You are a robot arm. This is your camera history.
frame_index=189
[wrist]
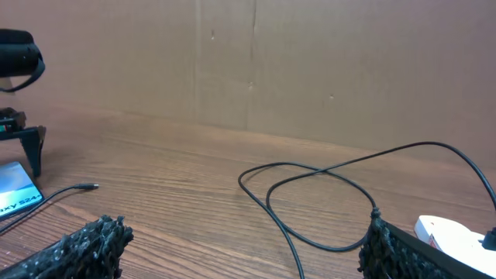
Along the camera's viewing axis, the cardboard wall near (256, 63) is 592 millimeters out.
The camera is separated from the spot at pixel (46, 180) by 423 millimeters.
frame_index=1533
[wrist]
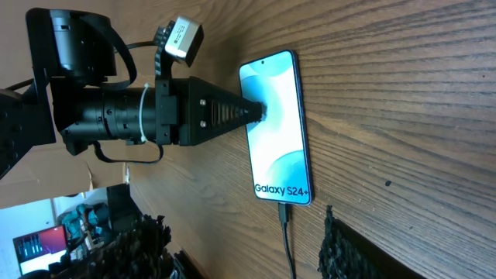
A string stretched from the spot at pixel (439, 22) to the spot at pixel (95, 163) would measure 869 millimeters.
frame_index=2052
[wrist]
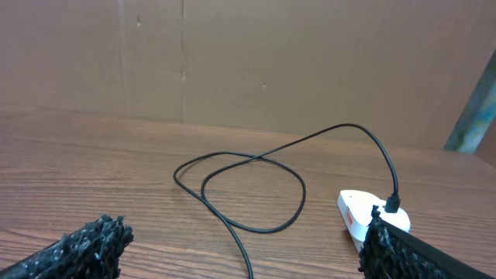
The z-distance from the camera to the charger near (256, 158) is 505 millimeters.
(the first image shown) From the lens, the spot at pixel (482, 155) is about 538 millimeters away.
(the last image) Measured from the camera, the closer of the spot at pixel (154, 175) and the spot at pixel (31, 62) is the spot at pixel (154, 175).
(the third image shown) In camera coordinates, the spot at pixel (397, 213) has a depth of 297 millimeters.
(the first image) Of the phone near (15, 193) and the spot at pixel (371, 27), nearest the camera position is the phone near (15, 193).
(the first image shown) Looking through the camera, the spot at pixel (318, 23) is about 528 millimeters away.
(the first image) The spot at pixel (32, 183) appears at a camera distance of 396 millimeters.
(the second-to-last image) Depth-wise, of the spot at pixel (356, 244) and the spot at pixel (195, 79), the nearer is the spot at pixel (356, 244).
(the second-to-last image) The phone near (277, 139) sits 273 millimeters from the camera.
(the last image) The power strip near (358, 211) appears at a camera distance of 309 millimeters.
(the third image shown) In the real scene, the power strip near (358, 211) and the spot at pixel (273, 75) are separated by 367 millimeters, point to point.
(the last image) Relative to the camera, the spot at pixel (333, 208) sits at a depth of 388 millimeters.
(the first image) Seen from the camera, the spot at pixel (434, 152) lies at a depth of 559 millimeters.
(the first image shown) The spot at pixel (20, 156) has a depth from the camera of 487 millimeters.
